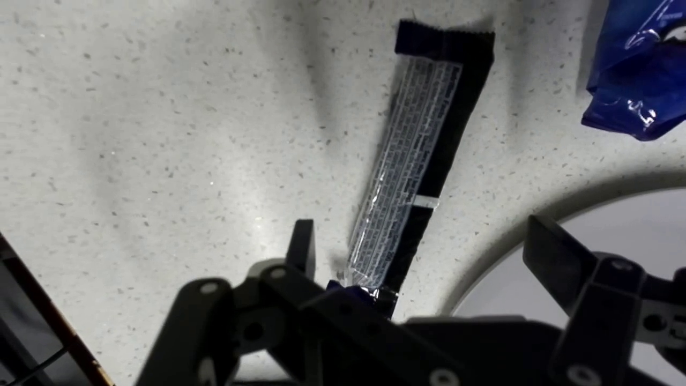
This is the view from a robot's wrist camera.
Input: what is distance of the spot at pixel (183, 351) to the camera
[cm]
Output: 8.3
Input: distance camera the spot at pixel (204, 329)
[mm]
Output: 90
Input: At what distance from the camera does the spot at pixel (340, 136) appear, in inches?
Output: 7.9
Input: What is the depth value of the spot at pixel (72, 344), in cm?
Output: 32.7
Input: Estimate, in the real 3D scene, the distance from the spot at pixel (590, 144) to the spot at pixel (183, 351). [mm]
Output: 225
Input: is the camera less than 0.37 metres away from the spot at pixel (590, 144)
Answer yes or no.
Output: Yes.
